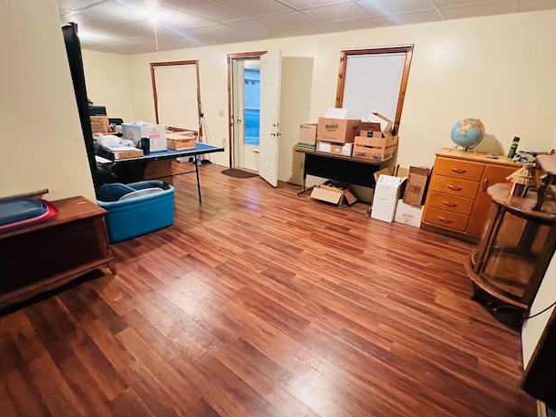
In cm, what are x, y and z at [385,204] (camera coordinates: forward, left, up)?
(344, -134, 5)

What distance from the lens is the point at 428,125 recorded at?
3.40 meters

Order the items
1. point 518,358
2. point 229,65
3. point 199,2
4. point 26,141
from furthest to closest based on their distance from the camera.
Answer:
1. point 229,65
2. point 199,2
3. point 26,141
4. point 518,358

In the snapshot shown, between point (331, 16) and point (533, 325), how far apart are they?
3312 mm

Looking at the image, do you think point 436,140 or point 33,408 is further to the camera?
point 436,140

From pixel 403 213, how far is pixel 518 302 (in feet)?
5.55

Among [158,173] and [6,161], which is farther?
[158,173]

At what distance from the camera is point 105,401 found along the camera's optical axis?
133cm

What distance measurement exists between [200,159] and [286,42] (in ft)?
9.84

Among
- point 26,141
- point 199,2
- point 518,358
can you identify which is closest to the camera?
point 518,358

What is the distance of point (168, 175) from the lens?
375 centimetres

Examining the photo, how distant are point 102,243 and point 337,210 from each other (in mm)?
2753

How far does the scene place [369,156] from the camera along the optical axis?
3498 mm

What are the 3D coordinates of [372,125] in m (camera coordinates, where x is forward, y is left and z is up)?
(3.52, -1.21, 1.07)

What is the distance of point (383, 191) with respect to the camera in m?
3.42

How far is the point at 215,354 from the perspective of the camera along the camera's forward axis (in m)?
1.60

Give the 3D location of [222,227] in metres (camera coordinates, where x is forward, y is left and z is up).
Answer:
(3.16, 0.63, -0.22)

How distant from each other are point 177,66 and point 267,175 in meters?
3.45

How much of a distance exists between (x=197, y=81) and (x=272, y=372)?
570 cm

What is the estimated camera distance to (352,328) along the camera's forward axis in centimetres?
182

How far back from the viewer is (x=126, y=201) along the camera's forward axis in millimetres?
2627

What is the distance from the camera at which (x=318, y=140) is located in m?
3.92

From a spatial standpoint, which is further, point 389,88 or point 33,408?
point 389,88
